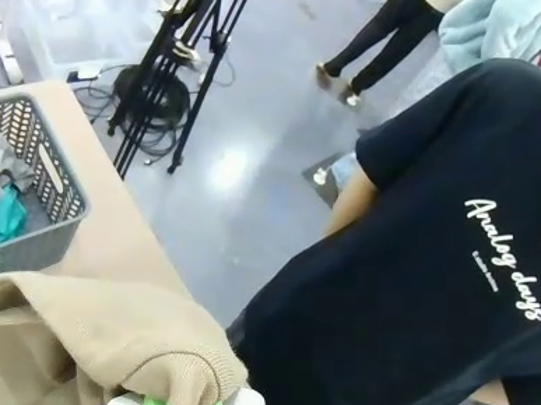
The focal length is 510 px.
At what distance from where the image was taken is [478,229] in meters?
0.443

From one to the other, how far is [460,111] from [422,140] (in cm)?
5.4

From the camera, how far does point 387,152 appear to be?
0.539 m

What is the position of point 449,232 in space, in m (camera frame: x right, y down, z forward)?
(0.170, 0.027, 0.462)

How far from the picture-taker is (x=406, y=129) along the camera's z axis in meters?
0.521

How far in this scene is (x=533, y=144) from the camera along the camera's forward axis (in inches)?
16.09

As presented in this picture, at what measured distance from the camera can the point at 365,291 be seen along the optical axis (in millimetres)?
524

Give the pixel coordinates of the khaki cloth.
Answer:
[95, 338]

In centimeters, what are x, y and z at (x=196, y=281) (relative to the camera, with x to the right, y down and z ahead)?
(-24.5, 25.7, 164.1)

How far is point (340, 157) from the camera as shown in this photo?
90.90 inches

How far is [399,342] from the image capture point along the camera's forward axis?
0.500 m

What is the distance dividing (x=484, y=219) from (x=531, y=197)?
5.0 centimetres

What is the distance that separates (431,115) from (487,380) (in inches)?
11.18

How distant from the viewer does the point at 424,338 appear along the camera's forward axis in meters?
0.483
